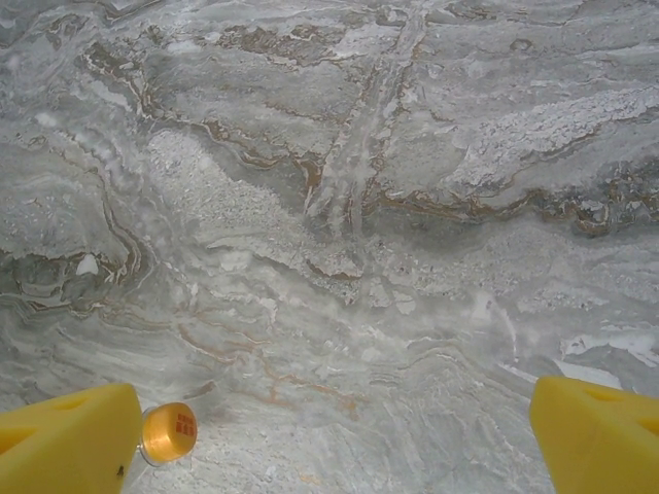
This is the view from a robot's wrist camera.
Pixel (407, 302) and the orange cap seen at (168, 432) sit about 15.6 centimetres from each other.
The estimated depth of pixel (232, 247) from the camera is 29.7 centimetres.
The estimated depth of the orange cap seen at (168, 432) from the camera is 21.7 centimetres.
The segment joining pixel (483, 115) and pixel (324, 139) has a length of 11.5 centimetres.
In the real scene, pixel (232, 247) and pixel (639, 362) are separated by 26.0 centimetres, point to point.
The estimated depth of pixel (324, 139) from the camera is 30.7 centimetres.
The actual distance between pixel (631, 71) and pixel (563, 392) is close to 27.9 centimetres.
